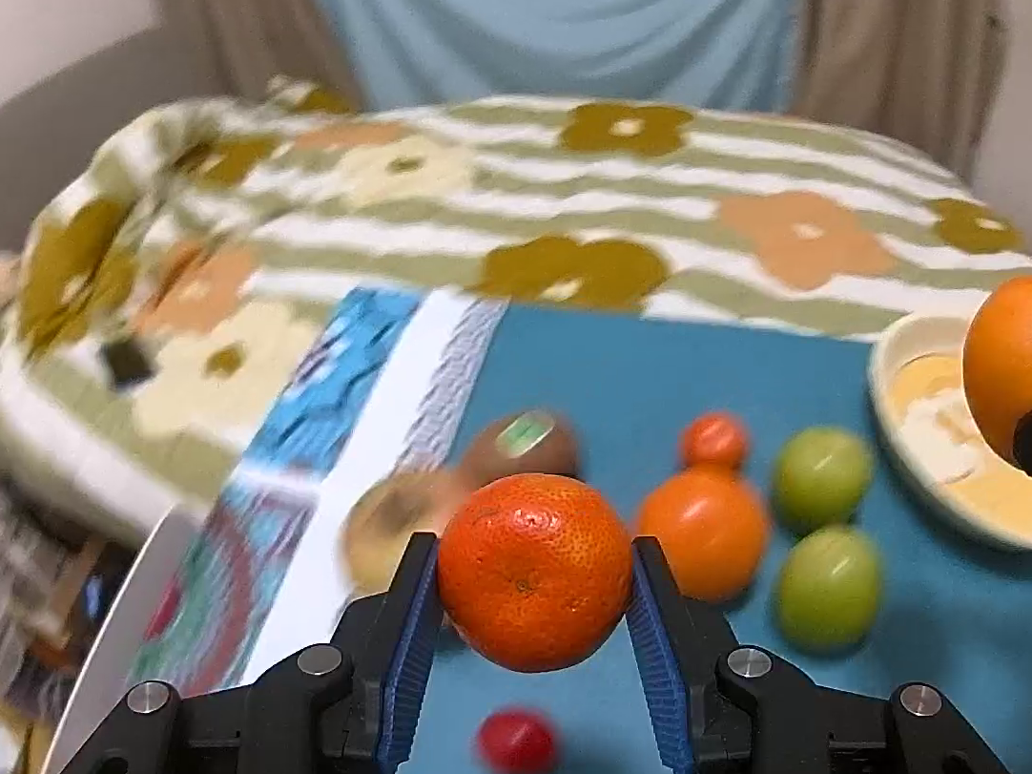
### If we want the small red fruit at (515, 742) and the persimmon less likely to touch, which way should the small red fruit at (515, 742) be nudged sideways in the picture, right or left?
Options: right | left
left

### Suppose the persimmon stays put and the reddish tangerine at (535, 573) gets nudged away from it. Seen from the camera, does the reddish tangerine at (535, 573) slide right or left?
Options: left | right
left

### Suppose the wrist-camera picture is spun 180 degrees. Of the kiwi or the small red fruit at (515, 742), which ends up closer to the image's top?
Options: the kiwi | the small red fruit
the small red fruit

